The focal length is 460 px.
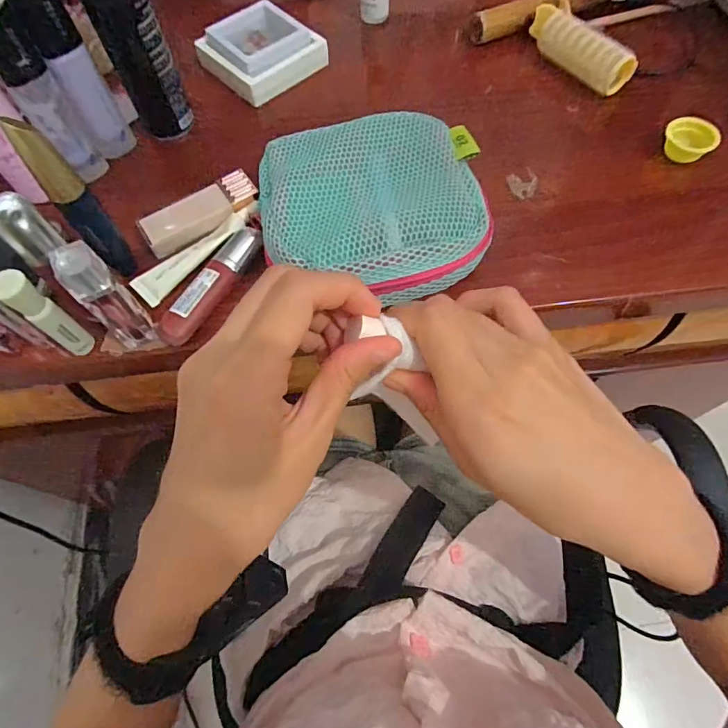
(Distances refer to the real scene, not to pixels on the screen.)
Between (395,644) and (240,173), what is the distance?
372 mm

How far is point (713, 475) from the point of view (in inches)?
15.52

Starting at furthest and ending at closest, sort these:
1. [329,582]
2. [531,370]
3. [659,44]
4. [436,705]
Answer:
[659,44] > [329,582] > [436,705] > [531,370]

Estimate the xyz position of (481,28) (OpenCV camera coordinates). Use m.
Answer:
(0.108, -0.304, 0.436)

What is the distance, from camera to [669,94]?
0.412 meters

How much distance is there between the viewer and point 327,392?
7.06 inches

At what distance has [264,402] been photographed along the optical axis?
15.7cm

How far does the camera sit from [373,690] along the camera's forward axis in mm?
263

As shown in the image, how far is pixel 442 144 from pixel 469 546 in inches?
12.88

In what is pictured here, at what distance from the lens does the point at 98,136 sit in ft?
1.225

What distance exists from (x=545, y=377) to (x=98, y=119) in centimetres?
38.5

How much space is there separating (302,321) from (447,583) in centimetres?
31.4

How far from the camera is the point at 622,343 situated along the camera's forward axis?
47.2 cm

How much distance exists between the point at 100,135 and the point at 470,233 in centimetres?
30.4

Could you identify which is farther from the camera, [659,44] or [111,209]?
[659,44]

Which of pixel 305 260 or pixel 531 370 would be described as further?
pixel 305 260

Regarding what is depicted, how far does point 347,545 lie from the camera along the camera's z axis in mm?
404

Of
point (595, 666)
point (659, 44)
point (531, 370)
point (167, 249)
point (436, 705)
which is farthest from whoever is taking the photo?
point (595, 666)

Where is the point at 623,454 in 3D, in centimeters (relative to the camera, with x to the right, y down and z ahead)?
(11.5, 4.1, 20.4)

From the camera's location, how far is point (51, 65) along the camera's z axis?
1.063 ft

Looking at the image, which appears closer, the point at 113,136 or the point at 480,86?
the point at 113,136

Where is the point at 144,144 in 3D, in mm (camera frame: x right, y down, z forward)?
(-189, -188, 407)

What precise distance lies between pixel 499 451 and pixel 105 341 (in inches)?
10.84
